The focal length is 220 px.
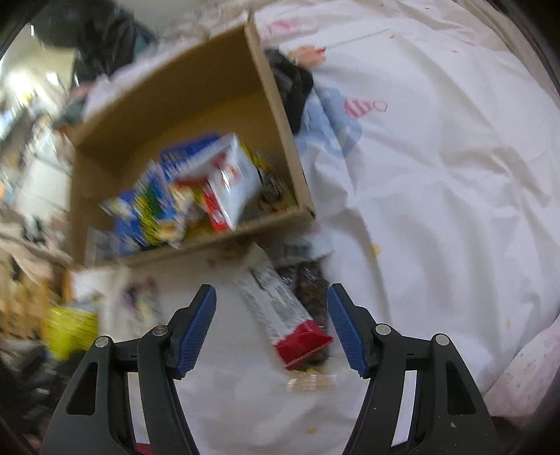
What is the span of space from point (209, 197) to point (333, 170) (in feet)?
0.40

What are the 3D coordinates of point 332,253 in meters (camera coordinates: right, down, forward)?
(0.052, 0.018, 0.178)

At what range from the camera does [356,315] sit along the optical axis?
8.3 centimetres

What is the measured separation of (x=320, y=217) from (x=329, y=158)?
0.214 feet

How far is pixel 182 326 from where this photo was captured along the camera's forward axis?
7.8 centimetres

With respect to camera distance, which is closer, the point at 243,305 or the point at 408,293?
the point at 408,293

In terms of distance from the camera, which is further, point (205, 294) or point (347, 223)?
point (347, 223)

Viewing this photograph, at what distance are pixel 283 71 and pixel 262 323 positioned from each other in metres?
0.29

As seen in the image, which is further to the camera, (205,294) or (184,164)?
(184,164)

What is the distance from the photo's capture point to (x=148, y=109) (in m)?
0.20

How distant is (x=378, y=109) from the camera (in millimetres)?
193

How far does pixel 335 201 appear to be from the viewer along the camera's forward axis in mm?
188

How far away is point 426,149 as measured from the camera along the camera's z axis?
6.49 inches

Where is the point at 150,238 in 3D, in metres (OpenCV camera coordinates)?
(-0.132, 0.006, 0.210)

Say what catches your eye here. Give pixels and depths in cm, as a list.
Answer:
- red-ended bar [280,315]: 15.6 cm

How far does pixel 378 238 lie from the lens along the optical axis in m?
0.16

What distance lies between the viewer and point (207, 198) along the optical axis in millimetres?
156

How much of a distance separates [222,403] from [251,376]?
5.0cm
